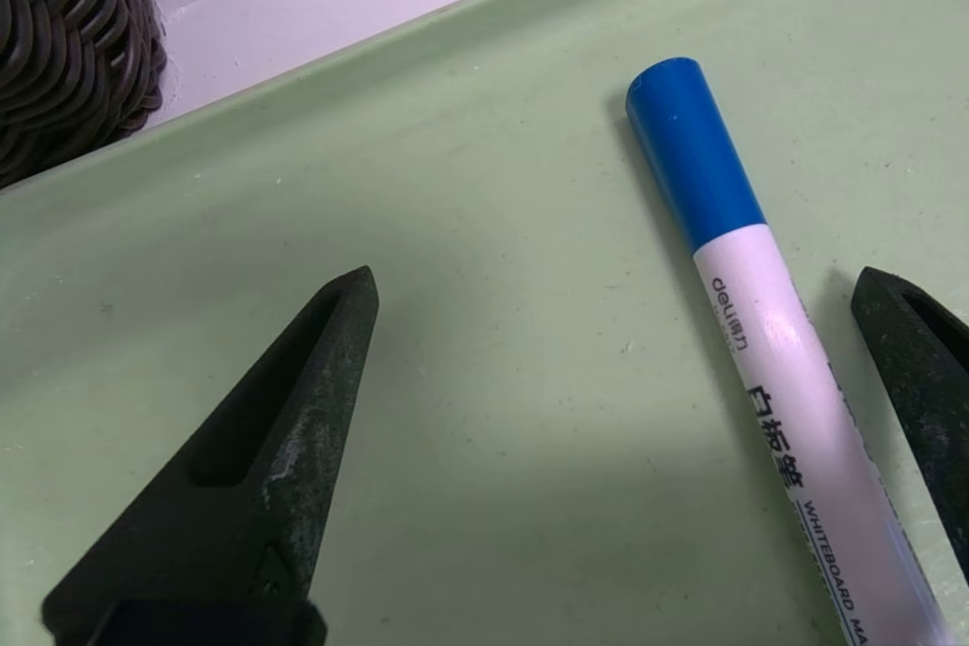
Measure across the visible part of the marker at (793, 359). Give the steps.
Actual size ~ 1.4 cm
Edge pixels: (744, 381), (821, 347)
Size in pixels = sqrt((821 - 744)**2 + (381 - 347)**2) = 84 px
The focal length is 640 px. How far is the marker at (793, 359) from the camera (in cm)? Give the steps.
Distance = focal length * actual size / size in pixels = 640 * 1.4 / 84 = 10.7 cm
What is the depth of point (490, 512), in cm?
12.4
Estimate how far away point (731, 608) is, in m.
0.12
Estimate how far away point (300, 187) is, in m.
0.14
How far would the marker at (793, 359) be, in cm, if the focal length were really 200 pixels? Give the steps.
Distance = focal length * actual size / size in pixels = 200 * 1.4 / 84 = 3.3 cm
